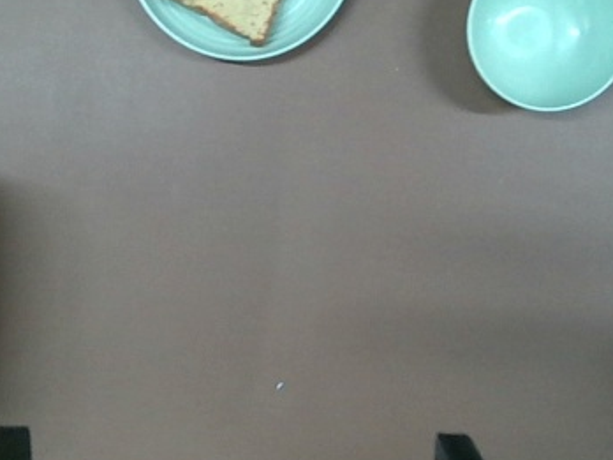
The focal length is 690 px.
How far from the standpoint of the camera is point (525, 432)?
2.137ft

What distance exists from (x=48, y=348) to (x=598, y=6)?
1.873 feet

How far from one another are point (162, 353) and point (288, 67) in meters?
0.28

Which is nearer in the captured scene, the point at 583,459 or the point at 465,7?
the point at 465,7

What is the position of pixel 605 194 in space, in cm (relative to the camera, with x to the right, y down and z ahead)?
(27.0, -3.2, 62.7)

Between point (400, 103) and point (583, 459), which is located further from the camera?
point (583, 459)

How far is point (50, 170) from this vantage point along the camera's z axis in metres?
0.61

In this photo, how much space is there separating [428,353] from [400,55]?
0.894 ft

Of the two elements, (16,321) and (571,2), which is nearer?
(571,2)

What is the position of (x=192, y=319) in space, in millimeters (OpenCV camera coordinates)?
(-105, 83, 629)

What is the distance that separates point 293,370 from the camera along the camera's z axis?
638mm

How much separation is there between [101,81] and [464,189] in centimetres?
34.1

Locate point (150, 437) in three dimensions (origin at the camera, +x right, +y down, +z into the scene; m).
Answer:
(-0.147, 0.196, 0.642)

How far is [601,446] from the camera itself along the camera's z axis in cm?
65.5

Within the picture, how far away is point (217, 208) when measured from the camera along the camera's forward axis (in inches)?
24.34

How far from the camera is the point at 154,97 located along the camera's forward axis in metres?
0.60

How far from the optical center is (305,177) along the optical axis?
617 millimetres

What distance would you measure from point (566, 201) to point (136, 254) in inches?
15.51

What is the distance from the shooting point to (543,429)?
0.65m

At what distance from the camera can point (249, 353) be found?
2.082 ft

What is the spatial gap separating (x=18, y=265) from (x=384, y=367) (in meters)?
0.35
